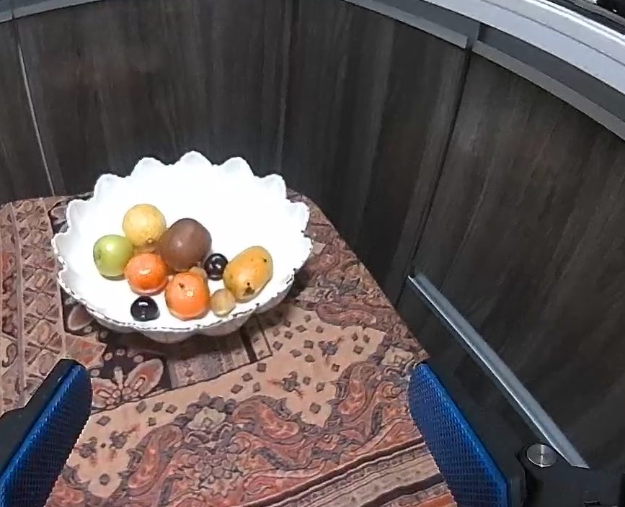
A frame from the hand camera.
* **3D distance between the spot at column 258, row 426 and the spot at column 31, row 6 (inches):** 24.0
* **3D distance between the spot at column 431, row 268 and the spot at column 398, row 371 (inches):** 7.9
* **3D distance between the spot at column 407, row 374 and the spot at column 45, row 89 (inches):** 24.7
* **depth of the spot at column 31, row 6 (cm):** 45.5
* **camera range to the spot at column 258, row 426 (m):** 0.375
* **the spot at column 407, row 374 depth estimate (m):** 0.429
